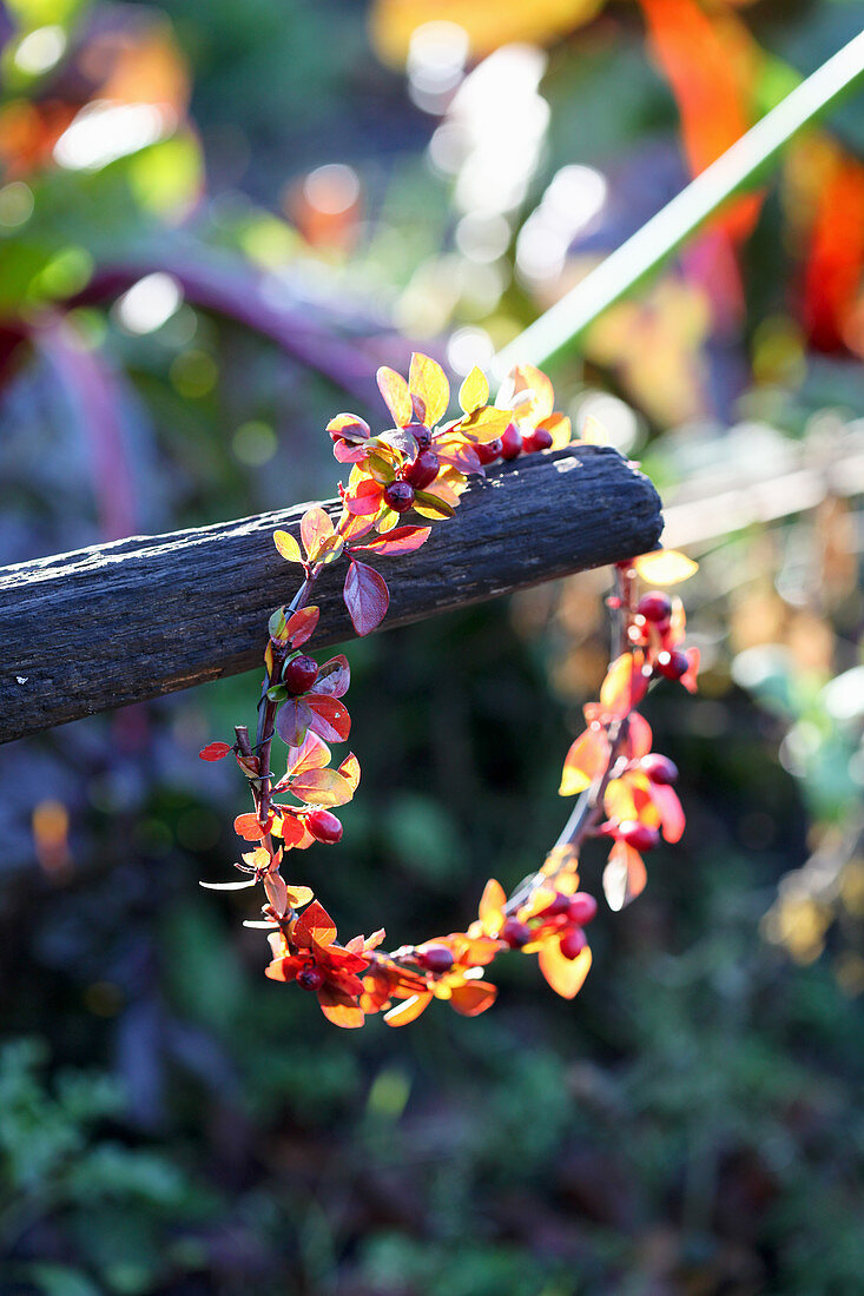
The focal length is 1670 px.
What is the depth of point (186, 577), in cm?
44.0
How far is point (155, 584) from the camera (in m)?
0.439
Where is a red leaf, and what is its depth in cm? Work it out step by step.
Location: (398, 541)
Opposite edges: (351, 547), (430, 533)
Apparent span = √((430 - 351)² + (547 - 533)²) = 80 px
True span ≈ 2.1 cm
Depth = focal length × true span / apparent span = 1670 × 2.1 / 80 = 43.8 cm
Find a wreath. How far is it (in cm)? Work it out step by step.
Location: (324, 716)
Opposite edges: (413, 1018), (439, 364)
Apparent span = √((439 - 413)² + (1018 - 364)²) = 655 px
True span ≈ 17.3 cm
Depth = focal length × true span / apparent span = 1670 × 17.3 / 655 = 44.1 cm
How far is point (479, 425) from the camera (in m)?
0.442
